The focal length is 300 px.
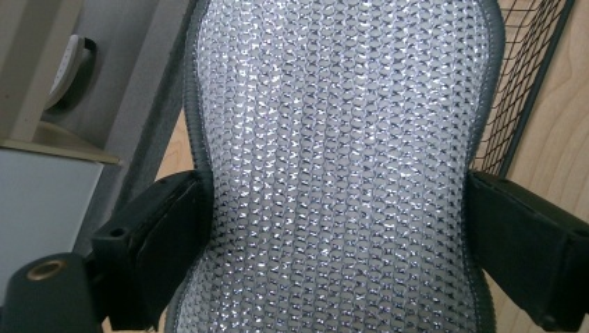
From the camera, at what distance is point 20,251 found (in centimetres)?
106.8

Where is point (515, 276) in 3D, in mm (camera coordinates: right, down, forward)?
(51, 26, 69)

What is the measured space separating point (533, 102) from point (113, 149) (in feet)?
4.611

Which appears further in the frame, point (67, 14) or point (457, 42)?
point (67, 14)

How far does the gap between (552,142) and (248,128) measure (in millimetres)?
232

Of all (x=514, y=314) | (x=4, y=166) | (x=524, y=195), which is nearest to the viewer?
(x=524, y=195)

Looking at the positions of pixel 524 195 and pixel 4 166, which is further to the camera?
pixel 4 166

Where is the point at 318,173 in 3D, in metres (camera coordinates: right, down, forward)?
(0.006, 0.002, 0.080)

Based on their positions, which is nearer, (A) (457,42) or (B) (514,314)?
(A) (457,42)

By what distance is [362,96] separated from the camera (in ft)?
0.260

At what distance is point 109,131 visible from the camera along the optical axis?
1295 mm

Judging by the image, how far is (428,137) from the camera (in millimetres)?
79

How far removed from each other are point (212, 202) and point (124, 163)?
1.317m

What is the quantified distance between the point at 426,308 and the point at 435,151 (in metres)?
0.042

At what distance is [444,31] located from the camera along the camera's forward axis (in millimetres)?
78

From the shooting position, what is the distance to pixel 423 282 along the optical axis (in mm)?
79

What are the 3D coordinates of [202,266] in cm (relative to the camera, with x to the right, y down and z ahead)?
(-2.6, 2.8, 8.5)

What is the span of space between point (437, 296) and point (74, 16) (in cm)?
134.1

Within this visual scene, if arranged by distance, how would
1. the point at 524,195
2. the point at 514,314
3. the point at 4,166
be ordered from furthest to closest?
the point at 4,166, the point at 514,314, the point at 524,195

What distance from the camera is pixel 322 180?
3.15 inches

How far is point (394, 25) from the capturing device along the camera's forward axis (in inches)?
3.10

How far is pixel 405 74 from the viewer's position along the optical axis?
79 mm

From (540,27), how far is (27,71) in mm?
1296
